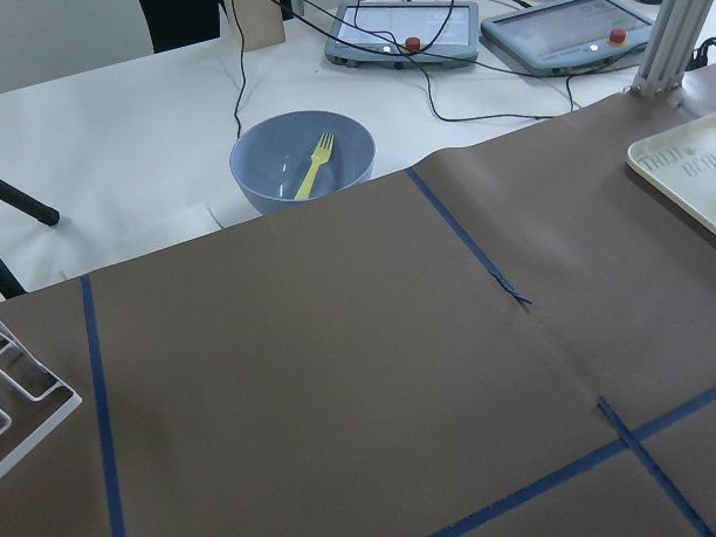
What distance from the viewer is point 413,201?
2.125 ft

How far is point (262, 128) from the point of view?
2.536 ft

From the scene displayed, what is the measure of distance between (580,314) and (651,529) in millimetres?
199

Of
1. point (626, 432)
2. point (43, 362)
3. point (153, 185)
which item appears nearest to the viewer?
point (626, 432)

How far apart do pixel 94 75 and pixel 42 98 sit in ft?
0.35

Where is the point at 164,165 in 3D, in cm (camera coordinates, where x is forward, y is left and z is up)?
(88.3, 31.2, 16.6)

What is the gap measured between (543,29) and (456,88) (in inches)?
9.26

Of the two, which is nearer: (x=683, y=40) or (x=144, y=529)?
(x=144, y=529)

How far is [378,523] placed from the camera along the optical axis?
41.4 cm

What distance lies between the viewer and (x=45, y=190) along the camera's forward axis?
858mm

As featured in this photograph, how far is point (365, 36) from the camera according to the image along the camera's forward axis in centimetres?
106.9

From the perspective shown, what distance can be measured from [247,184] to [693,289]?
1.760 feet

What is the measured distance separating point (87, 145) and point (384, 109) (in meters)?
0.51

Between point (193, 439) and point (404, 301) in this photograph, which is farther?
point (404, 301)

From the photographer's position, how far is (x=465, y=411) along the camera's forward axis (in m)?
0.47

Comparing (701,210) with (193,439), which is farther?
(701,210)

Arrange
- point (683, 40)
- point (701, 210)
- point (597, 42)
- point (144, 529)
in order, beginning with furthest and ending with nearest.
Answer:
point (597, 42), point (683, 40), point (701, 210), point (144, 529)

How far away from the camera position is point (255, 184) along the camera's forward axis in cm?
74.7

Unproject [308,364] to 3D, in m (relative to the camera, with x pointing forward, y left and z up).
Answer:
(0.509, 0.046, -0.090)

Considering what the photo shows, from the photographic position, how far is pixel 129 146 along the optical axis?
3.024 feet

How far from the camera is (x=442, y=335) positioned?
0.52m

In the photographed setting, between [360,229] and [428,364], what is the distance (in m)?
0.19

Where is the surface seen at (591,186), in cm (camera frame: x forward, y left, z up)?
(65.1, -28.0, 9.8)
